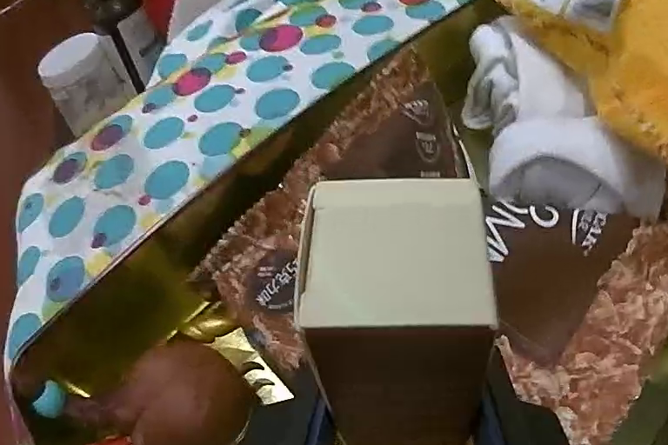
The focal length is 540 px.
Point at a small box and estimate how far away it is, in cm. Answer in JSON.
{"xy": [396, 300], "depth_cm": 7.5}
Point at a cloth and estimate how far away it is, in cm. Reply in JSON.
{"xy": [556, 155], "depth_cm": 16.7}
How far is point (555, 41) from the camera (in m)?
0.19
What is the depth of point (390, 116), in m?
0.18
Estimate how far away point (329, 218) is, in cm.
8.4
